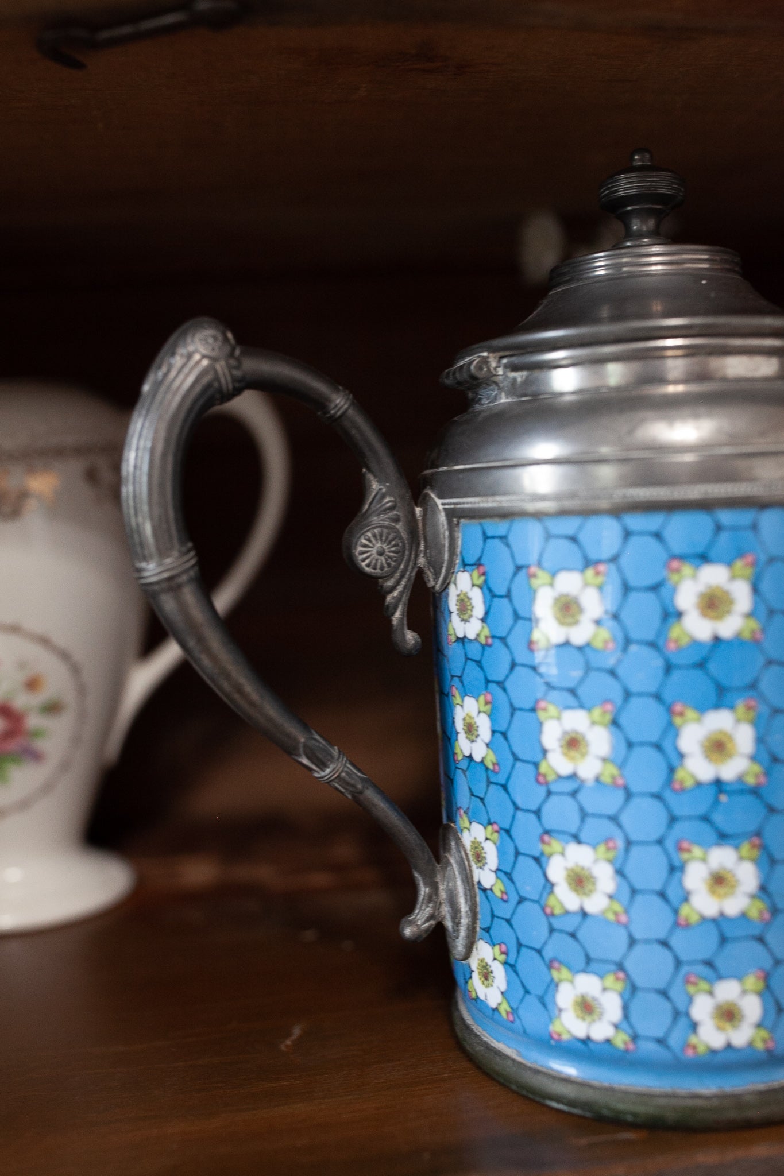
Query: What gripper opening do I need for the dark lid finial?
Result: about 21 millimetres
